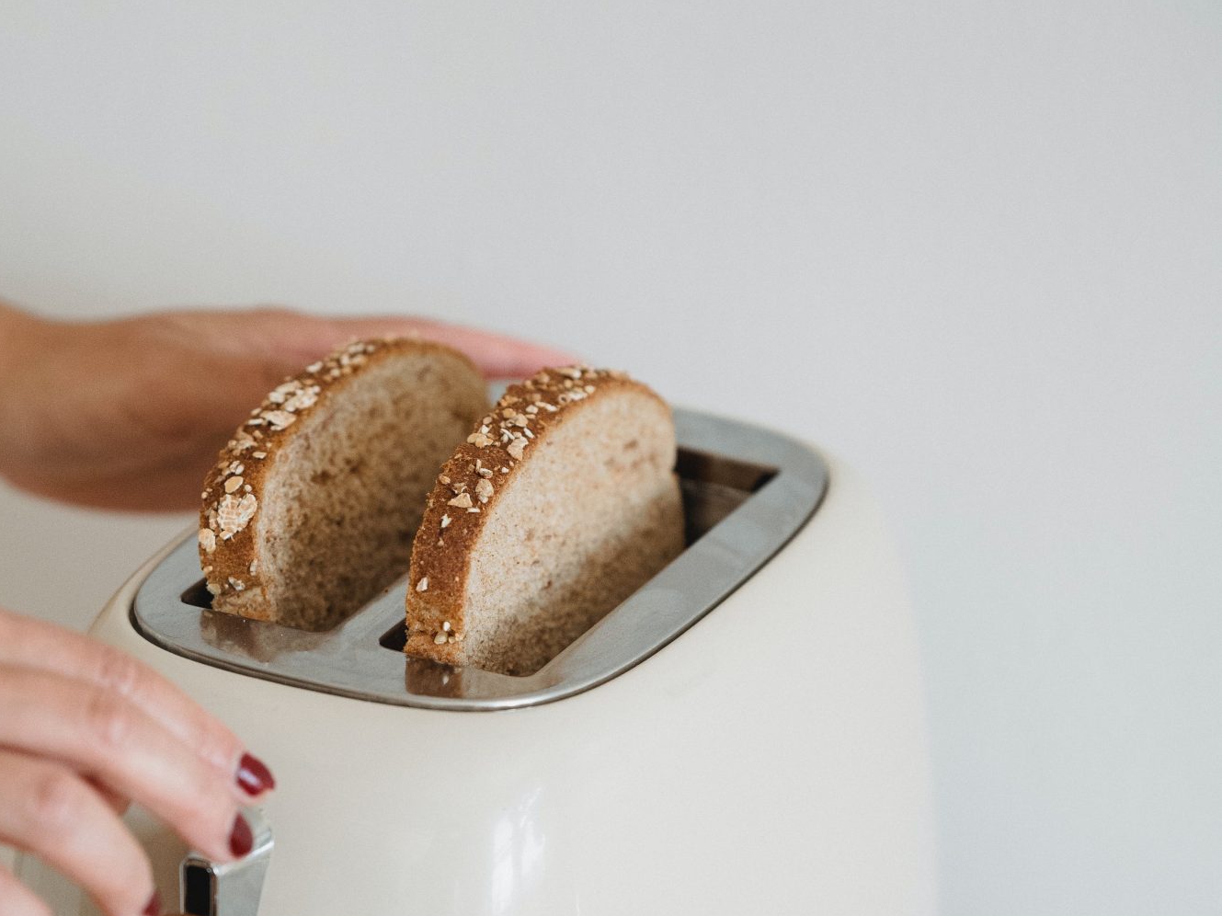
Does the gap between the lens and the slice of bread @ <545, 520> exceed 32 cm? Yes.
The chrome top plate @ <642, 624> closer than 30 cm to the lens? No.
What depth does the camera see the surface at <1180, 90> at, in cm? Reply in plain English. Maybe 83.5 cm.
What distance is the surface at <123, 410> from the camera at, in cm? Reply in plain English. 91.6 cm from the camera.
